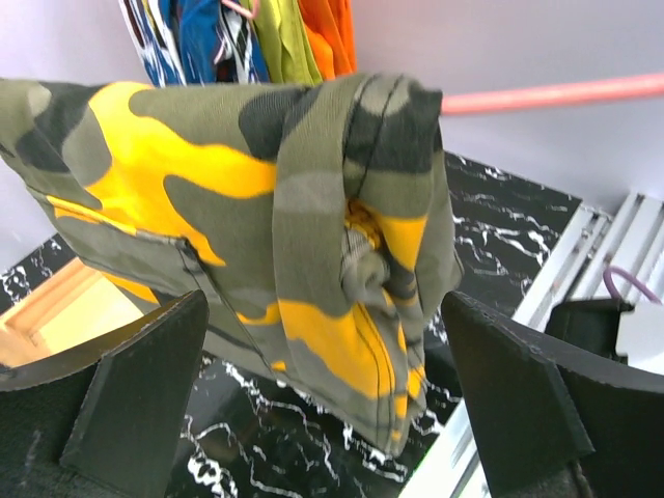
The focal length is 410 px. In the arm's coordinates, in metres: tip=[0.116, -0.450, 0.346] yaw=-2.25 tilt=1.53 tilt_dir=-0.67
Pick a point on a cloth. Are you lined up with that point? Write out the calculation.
Cloth: pixel (277, 23)
Spot straight below the gripper: (382, 471)
Error right in the image ≈ -0.055 m
Error up in the image ≈ 0.304 m
Image right, in the arm's axes = (cos(yaw), sin(yaw)) = (cos(-2.25), sin(-2.25)) = (-0.628, -0.778)
Image up, in the arm's axes = (-sin(yaw), cos(yaw)) = (0.778, -0.628)
Move = error right × image right + error up × image up = -0.055 × (-0.628, -0.778) + 0.304 × (0.778, -0.628) = (0.271, -0.148) m
Target = tip + move = (0.116, -0.450) + (0.271, -0.148) = (0.387, -0.598) m
Length of the move = √(0.271² + (-0.148)²) = 0.309 m
Lined up (within 0.02 m)? 0.309 ≥ 0.02, so no
